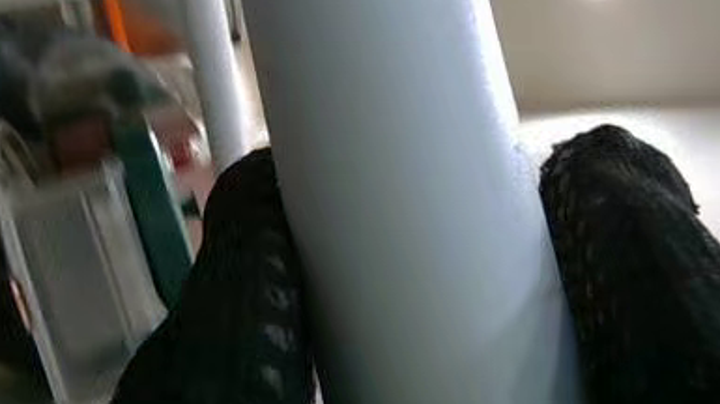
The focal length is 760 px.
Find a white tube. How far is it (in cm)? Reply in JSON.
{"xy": [446, 356], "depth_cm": 7.1}
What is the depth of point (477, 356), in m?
0.070
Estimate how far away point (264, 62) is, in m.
0.082
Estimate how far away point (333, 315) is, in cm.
7.4
